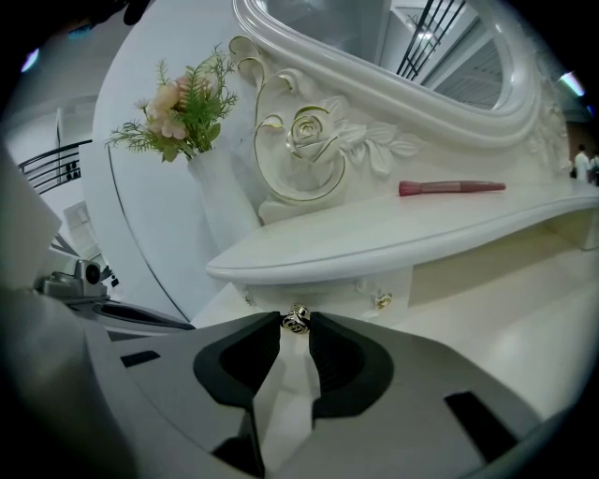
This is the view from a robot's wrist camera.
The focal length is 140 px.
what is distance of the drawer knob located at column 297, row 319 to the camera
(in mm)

100 mm

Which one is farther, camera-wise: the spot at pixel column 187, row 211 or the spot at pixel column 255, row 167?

The spot at pixel column 187, row 211

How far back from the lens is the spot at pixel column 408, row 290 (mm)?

84 mm

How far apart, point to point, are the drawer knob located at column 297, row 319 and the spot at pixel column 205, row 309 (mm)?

219 mm

